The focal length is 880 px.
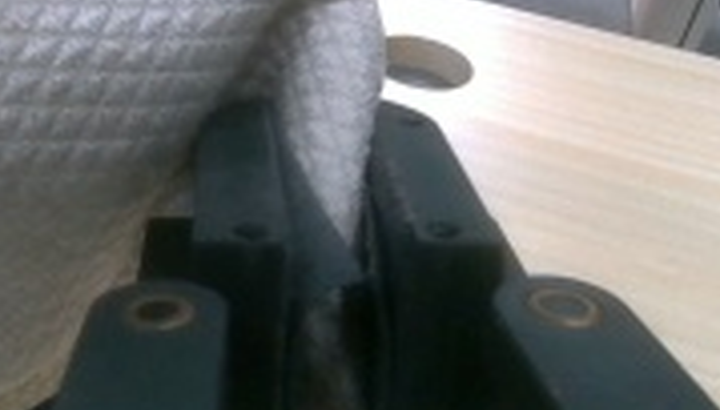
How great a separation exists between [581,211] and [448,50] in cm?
12.1

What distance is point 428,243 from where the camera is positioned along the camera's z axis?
76mm

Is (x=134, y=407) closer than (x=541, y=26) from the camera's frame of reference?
Yes

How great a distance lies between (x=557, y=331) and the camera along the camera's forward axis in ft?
0.23

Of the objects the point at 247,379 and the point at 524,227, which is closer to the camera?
the point at 247,379

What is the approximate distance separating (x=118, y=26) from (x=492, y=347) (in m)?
0.05

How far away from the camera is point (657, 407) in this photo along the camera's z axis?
6.3cm

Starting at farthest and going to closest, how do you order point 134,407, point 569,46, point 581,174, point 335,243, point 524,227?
point 569,46
point 581,174
point 524,227
point 335,243
point 134,407

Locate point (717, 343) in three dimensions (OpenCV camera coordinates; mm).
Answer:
(114, 44, 308)

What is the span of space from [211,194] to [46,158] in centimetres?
2.1

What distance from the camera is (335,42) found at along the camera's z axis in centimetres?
10.1

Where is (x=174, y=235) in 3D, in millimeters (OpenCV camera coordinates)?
(-18, 3, 83)

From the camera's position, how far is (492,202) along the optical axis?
0.34 metres

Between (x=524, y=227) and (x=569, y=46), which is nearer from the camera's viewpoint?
(x=524, y=227)

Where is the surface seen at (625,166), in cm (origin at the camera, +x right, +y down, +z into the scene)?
(10.7, -1.7, 38.0)

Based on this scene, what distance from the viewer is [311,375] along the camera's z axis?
3.22 inches

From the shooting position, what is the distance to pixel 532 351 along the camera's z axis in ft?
0.22

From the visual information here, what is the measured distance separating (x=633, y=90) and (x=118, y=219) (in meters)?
0.37

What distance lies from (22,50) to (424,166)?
4.3cm

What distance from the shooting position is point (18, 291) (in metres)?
0.10

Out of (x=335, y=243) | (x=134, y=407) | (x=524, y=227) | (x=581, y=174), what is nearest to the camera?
(x=134, y=407)

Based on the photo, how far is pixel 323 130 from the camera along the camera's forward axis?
95 millimetres

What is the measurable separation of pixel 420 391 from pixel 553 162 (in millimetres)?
303
